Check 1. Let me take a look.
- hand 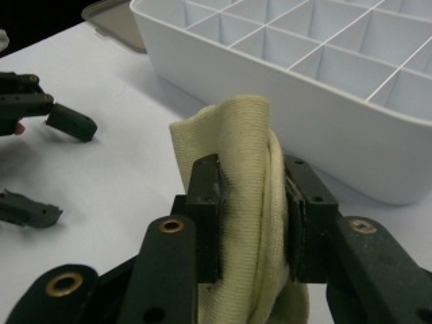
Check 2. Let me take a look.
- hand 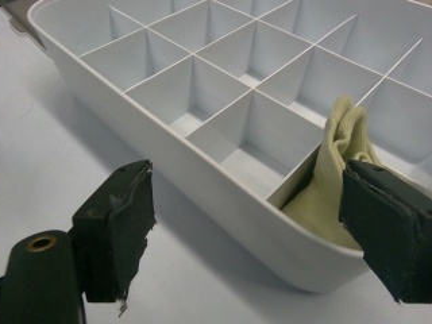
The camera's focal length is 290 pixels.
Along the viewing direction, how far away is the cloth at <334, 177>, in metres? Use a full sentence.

Relative to the camera, the cloth at <334, 177> sits at a depth of 0.144 metres.

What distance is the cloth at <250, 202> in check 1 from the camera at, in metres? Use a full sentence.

Looking through the camera, the cloth at <250, 202> in check 1 is about 0.082 metres away.

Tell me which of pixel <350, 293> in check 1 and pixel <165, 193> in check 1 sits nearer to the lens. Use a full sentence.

Of pixel <350, 293> in check 1 and pixel <165, 193> in check 1, the shallower in depth is pixel <350, 293> in check 1.

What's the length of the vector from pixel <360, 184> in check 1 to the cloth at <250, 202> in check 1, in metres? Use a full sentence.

Taking depth into account, pixel <360, 184> in check 1 and the cloth at <250, 202> in check 1 are 0.141 metres apart.

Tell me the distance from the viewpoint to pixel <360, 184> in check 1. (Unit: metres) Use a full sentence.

Pixel <360, 184> in check 1 lies at roughly 0.194 metres from the camera.

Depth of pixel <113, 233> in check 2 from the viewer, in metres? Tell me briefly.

The depth at pixel <113, 233> in check 2 is 0.068 metres.

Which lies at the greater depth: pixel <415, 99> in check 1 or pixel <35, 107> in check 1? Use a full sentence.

Between pixel <415, 99> in check 1 and pixel <35, 107> in check 1, the object deeper in the scene is pixel <35, 107> in check 1.

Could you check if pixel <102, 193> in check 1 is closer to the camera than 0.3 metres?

yes

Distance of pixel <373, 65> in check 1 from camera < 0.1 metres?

no

